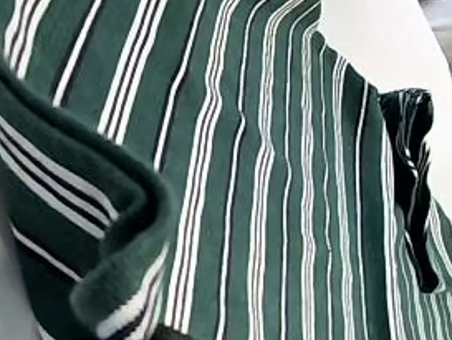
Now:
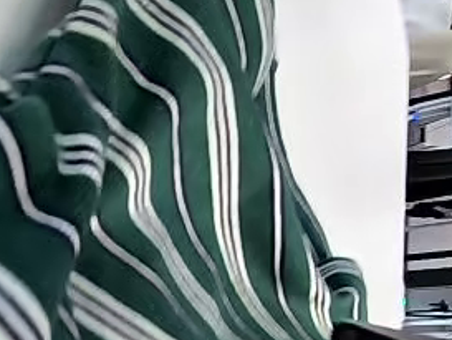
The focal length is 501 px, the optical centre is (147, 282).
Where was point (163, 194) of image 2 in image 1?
moved
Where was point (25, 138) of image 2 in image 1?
moved
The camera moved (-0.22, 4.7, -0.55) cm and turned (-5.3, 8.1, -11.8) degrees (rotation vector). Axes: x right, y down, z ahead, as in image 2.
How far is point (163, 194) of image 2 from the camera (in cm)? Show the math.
In image 1: it moved, so can't triangulate
Depth ~ 15.7 cm
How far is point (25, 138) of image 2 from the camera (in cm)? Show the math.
In image 1: it moved, so can't triangulate
Depth ~ 10.2 cm
